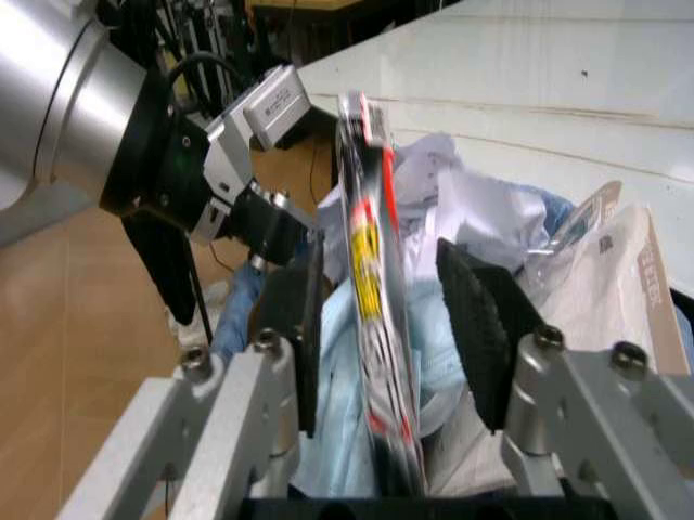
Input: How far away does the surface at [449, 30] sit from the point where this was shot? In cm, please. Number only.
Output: 67.6
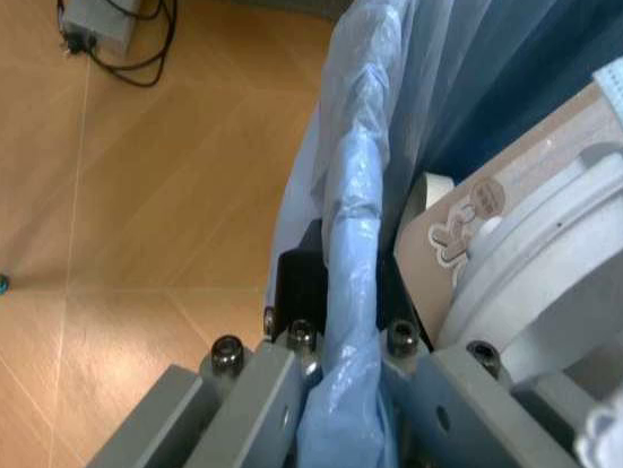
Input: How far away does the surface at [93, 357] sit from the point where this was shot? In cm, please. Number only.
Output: 71.2
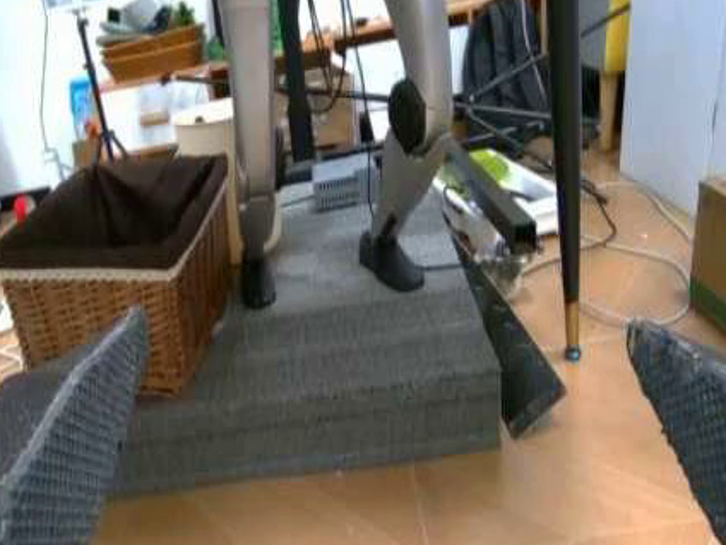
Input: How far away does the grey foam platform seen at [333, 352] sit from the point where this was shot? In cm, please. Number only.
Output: 99.3
